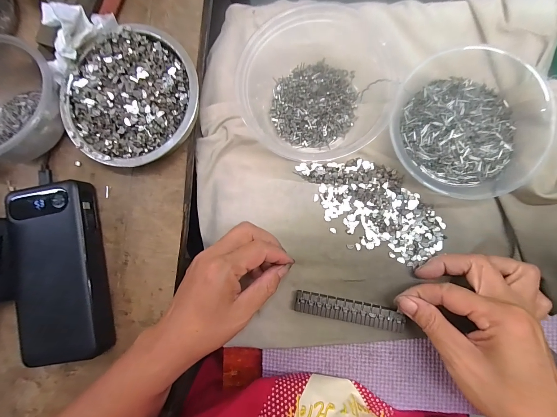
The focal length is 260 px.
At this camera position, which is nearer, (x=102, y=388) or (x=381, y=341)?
(x=102, y=388)

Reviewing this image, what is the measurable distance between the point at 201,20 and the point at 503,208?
0.329m

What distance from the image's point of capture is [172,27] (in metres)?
0.255

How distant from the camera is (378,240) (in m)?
0.250

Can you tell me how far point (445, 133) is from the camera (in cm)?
22.8

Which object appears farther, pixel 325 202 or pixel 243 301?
pixel 325 202

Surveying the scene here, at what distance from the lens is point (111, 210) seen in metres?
0.253

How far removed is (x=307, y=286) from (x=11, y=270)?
0.879 ft

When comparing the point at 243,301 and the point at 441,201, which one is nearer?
the point at 243,301

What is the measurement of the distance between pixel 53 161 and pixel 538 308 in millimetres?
438

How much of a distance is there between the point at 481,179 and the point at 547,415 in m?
0.162

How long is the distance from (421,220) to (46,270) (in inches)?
13.23

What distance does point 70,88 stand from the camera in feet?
0.773

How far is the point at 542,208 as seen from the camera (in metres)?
0.220

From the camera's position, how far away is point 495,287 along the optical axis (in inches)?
7.86

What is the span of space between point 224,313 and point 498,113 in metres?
0.280

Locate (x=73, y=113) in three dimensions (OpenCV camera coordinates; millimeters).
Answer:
(-184, -85, 237)

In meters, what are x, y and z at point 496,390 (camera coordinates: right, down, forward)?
(0.141, 0.118, 0.171)

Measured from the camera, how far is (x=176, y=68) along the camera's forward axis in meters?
0.237

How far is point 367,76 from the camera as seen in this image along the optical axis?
0.272 m

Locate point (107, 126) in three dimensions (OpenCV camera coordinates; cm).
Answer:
(-15.1, -7.3, 23.4)
